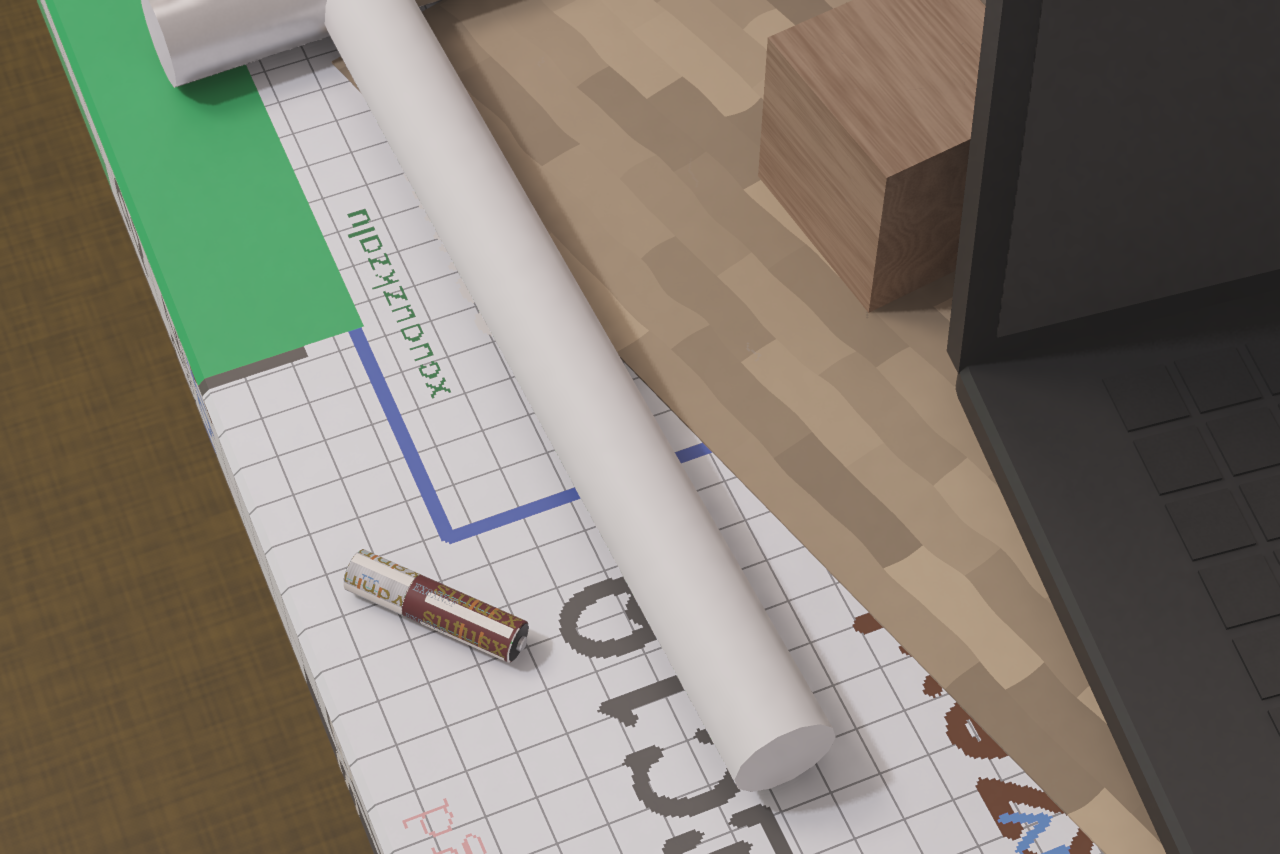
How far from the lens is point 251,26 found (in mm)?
663

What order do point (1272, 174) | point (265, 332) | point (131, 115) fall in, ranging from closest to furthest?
point (1272, 174)
point (265, 332)
point (131, 115)

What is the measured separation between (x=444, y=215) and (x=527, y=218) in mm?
22

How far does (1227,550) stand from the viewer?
579mm

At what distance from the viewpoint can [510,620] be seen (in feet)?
1.875

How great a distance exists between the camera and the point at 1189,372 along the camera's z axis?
23.95 inches

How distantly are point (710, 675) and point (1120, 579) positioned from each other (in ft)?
0.332

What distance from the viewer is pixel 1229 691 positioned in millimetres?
559

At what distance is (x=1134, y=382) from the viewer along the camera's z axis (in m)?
0.607

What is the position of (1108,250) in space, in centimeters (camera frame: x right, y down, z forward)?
(11.1, -4.2, 59.2)

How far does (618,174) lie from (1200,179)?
0.517ft

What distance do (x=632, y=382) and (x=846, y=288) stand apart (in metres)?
0.073

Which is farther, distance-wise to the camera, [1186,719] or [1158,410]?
[1158,410]

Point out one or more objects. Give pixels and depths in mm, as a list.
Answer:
- block [875, 137]: 598 mm

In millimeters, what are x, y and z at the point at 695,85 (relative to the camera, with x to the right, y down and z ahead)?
(15, -93, 679)

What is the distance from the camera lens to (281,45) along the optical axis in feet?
2.206

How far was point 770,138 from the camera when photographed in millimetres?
642

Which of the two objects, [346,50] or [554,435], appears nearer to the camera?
[554,435]
